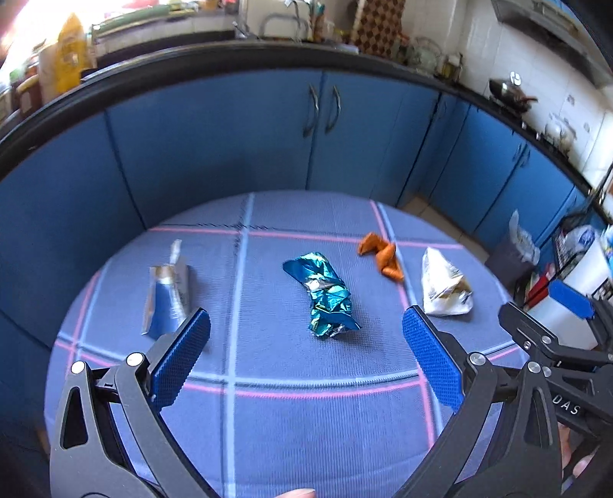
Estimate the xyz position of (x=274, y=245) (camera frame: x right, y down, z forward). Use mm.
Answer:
(-32, -2, 243)

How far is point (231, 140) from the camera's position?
337 mm

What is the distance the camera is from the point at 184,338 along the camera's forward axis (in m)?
0.082

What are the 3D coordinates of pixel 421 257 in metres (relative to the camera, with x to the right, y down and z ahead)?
(0.137, 0.013, 0.258)

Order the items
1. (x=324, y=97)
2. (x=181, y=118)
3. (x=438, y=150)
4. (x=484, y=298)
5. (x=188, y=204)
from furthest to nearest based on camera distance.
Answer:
(x=438, y=150) > (x=324, y=97) > (x=188, y=204) > (x=181, y=118) > (x=484, y=298)

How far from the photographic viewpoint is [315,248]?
24.7 cm

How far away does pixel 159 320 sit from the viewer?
15.8 cm

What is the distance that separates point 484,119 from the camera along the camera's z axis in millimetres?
838

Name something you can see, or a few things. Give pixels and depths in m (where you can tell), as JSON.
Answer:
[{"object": "blue checked tablecloth", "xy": [306, 421], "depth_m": 0.140}, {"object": "white crumpled bag", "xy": [444, 285], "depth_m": 0.203}, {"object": "plastic liner", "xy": [525, 244]}, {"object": "crumpled teal foil wrapper", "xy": [326, 295], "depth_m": 0.182}, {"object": "orange wrapper", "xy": [383, 254], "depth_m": 0.231}, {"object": "silver-blue torn packet", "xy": [168, 295], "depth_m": 0.169}]

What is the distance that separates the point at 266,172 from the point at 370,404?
413 millimetres

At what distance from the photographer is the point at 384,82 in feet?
1.557

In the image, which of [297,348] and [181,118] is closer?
[297,348]

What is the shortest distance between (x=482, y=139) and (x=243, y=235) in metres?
1.333

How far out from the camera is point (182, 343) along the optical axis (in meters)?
0.079

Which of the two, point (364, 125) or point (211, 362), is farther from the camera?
point (364, 125)

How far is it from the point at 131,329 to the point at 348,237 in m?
0.243

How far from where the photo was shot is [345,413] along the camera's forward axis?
0.146 metres

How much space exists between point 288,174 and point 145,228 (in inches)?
12.06
